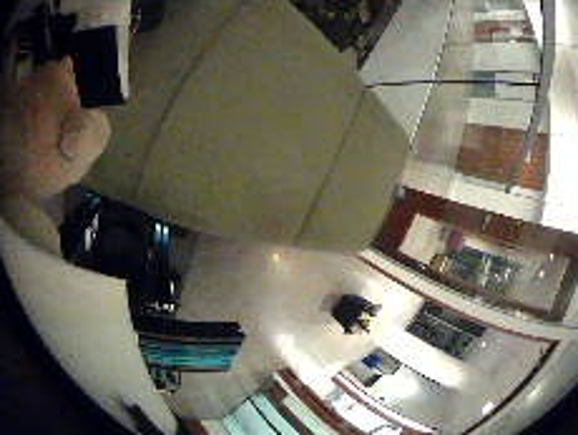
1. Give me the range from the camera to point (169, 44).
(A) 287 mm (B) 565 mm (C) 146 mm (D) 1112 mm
A
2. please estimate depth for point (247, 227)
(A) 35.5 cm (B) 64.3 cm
B
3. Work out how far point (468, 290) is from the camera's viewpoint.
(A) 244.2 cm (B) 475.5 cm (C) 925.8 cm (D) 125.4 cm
D
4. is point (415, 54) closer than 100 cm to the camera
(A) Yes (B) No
B
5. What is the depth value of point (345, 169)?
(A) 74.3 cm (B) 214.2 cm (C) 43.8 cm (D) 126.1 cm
A
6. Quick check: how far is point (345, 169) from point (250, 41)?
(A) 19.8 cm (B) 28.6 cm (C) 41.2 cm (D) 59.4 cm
D
